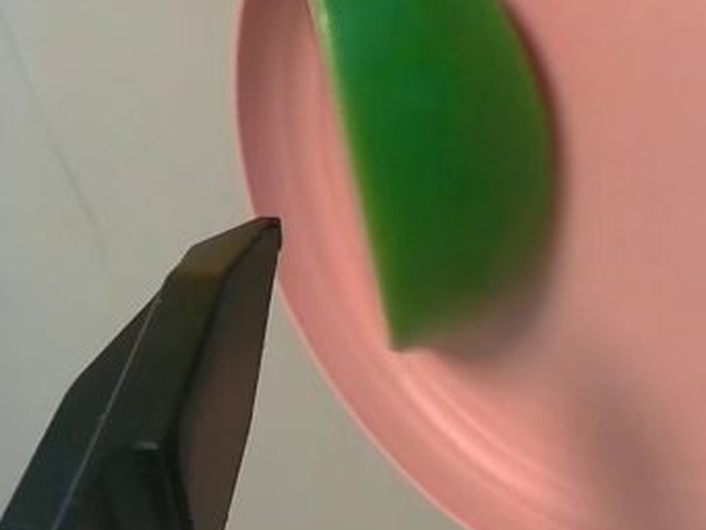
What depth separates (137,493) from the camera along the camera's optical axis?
0.282ft

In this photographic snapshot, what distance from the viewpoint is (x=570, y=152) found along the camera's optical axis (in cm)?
19.2

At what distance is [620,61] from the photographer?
17.4 centimetres

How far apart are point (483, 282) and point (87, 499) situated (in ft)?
0.45

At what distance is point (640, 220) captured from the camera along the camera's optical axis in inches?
7.24

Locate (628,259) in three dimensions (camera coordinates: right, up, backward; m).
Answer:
(0.066, 0.001, -0.191)

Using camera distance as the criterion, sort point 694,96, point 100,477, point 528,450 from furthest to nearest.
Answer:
point 528,450, point 694,96, point 100,477

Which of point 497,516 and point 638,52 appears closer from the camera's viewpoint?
point 638,52

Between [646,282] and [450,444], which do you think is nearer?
[646,282]

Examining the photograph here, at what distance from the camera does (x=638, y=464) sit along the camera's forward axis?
8.23 inches

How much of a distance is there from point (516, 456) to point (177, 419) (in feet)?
0.58

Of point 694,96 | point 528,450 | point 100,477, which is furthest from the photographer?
point 528,450

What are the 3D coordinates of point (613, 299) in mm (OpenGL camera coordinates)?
(65, -9, -198)

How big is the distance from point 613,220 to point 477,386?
79mm

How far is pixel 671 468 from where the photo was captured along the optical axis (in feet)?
0.66

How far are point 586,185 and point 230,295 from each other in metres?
0.12

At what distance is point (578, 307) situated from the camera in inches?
8.18

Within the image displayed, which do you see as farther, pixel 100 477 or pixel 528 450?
pixel 528 450

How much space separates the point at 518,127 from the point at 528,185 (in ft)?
0.05

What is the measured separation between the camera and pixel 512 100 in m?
0.18

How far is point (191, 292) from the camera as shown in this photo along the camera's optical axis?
10.1 cm

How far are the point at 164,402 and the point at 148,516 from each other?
1.2 centimetres

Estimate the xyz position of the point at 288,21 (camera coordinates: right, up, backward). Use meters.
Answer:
(-0.020, 0.076, -0.253)
